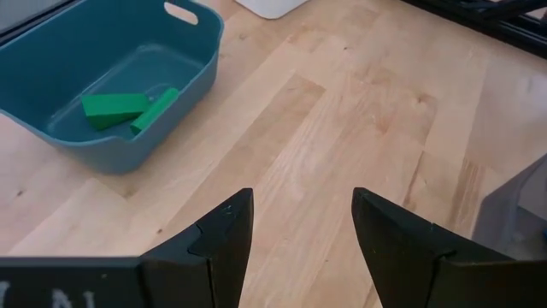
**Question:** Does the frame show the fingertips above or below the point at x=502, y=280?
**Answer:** Above.

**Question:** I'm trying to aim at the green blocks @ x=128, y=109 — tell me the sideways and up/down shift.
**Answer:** Left 17.0 cm, then up 0.2 cm.

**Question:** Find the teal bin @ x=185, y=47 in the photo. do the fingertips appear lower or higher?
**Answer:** Lower.

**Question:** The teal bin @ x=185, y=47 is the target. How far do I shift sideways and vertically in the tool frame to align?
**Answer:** Left 12.6 cm, then up 6.6 cm.

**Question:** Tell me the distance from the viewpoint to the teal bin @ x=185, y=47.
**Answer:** Approximately 34.7 cm.

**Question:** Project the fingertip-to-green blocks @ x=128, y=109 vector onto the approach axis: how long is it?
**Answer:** Approximately 20.0 cm.

